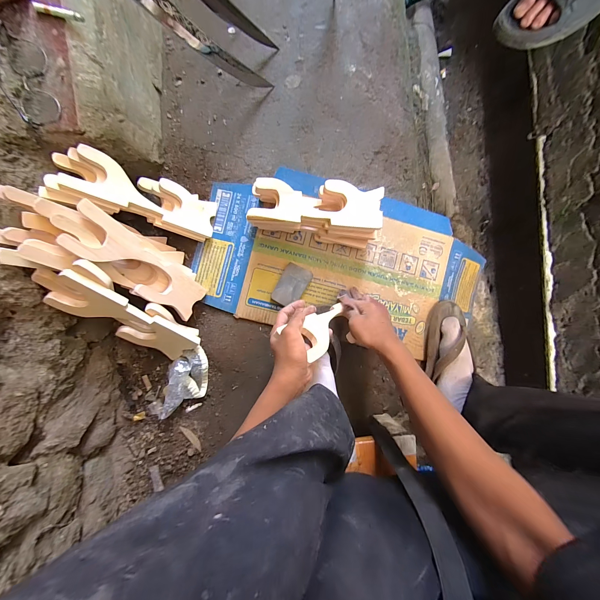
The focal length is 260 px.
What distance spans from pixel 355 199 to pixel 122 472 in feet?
2.163

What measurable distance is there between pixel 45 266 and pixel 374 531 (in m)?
0.496

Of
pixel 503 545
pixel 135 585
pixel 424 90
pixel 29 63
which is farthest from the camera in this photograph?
pixel 424 90

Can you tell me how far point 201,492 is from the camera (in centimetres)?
14.4

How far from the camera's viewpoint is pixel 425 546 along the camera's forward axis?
10.52 inches

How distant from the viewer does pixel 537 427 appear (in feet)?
1.236

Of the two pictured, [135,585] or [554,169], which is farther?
[554,169]

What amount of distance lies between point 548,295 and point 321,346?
1.790ft

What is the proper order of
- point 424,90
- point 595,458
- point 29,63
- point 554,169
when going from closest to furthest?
point 595,458, point 29,63, point 554,169, point 424,90

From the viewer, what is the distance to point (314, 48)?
54.7cm

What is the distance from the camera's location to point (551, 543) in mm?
219

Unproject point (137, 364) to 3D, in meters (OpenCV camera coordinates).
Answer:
(-0.308, 0.123, 0.494)

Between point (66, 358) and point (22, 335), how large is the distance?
0.219 feet

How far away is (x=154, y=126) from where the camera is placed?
1.600ft

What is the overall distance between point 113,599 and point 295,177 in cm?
55.9

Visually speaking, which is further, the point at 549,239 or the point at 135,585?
the point at 549,239

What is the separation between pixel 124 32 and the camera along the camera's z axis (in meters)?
0.432

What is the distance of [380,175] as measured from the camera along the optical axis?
548mm

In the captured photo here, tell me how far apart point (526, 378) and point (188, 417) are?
0.814 m

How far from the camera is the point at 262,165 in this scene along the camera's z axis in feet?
1.727

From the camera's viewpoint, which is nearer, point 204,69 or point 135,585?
point 135,585

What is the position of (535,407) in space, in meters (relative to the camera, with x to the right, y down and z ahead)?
(0.345, 0.157, 0.380)

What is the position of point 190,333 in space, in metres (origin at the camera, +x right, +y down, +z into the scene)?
(-0.202, 0.063, 0.479)
